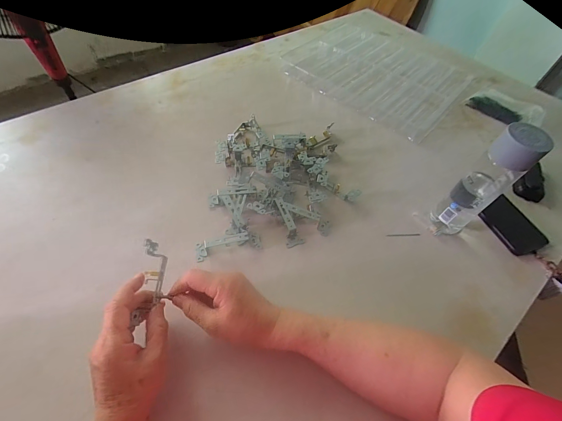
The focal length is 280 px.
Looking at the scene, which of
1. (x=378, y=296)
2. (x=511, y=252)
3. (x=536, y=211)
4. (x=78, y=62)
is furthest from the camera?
(x=78, y=62)

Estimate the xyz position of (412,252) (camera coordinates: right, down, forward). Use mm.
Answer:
(224, 71, 480)

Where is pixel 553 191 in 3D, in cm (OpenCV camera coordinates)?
(55.7, -4.0, 57.6)

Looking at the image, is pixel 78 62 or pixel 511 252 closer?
pixel 511 252

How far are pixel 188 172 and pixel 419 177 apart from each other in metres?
0.457

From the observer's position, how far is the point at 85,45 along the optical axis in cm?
197.3

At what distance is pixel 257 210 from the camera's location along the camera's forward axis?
482 mm

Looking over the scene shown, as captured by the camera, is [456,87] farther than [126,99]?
Yes

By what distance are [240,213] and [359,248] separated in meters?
0.212

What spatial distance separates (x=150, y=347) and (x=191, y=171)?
0.333 m

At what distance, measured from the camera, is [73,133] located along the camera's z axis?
1.926 feet

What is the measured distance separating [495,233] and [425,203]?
0.426 ft

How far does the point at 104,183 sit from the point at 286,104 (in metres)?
0.441

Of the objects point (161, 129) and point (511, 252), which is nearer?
point (511, 252)

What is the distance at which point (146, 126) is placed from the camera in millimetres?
617

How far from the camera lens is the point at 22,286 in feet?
1.345

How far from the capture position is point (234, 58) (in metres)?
0.809

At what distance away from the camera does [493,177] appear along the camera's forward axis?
43.6 centimetres

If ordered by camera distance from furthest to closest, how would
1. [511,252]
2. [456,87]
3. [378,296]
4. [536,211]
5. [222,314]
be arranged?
[456,87], [536,211], [511,252], [378,296], [222,314]

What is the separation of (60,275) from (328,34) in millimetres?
971

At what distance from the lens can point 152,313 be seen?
33.4cm

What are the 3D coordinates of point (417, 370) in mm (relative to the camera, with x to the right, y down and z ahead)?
(152, 179, 314)

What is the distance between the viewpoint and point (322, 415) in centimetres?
33.7
